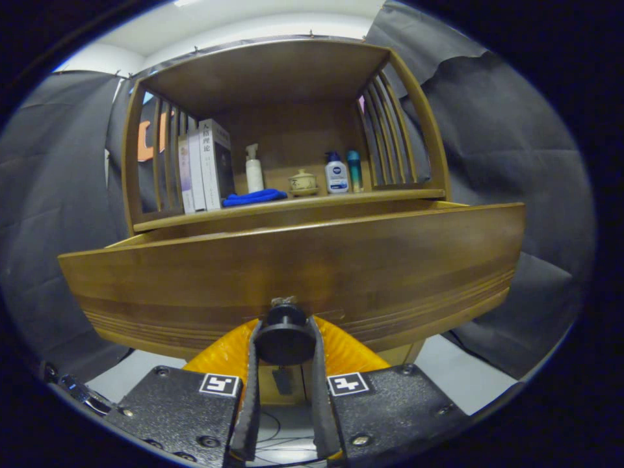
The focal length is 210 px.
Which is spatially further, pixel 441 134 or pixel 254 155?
pixel 441 134

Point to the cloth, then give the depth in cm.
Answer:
[253,197], 47.6 cm

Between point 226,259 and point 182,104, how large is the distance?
0.598 metres

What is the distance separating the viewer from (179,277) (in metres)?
0.122

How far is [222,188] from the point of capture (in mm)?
482

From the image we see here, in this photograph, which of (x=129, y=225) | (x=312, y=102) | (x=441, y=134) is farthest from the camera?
(x=441, y=134)

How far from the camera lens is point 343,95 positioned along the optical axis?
1.696ft

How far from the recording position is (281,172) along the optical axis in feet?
1.966

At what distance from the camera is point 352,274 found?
0.443 ft

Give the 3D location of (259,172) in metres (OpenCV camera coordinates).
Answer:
(-0.143, -0.198, 0.550)

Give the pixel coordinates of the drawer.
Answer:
[296, 260]

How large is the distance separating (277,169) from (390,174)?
1.076ft

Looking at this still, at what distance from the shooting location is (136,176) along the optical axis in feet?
0.870

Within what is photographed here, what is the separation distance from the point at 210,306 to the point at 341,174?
0.537 m

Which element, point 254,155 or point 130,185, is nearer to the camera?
point 130,185

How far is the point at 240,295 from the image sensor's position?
130mm

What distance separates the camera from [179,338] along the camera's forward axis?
0.133 metres

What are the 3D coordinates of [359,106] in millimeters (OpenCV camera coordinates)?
(166, -468, 538)

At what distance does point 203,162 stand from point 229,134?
0.689 feet
